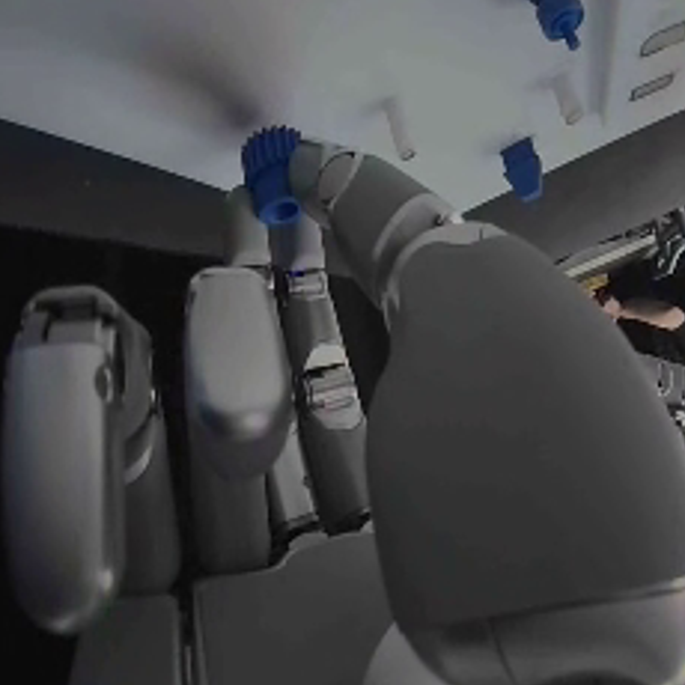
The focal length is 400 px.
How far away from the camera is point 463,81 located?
13.2cm

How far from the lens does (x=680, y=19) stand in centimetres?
9.4

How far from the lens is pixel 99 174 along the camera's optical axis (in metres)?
0.131

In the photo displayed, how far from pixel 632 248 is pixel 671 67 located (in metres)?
1.586

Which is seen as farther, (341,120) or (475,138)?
(475,138)

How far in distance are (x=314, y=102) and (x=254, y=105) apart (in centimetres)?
2.0

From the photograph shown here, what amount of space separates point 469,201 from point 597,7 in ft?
0.491

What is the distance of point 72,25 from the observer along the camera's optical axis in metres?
0.070

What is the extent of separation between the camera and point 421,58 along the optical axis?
0.116m

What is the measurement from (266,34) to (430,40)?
0.168 feet

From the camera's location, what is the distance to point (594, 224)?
0.418 m

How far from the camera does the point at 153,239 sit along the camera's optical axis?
0.618 feet

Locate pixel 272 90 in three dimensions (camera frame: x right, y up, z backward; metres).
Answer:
(-0.023, 0.062, -0.114)

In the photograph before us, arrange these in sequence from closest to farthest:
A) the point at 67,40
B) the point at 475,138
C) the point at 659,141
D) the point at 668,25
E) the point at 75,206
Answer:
the point at 67,40, the point at 668,25, the point at 75,206, the point at 475,138, the point at 659,141

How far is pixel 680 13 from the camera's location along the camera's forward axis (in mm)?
91

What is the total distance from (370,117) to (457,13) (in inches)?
1.91

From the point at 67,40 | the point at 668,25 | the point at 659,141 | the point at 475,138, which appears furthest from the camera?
the point at 659,141

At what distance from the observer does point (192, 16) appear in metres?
0.081

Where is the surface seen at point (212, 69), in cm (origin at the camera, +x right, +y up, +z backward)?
(-3.8, 6.0, -10.0)

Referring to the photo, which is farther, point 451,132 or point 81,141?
point 451,132

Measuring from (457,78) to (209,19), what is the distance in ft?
0.293

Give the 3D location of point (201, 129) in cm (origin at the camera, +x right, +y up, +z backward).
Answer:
(-4.8, 5.5, -12.1)

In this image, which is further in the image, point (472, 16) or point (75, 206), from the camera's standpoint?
point (75, 206)
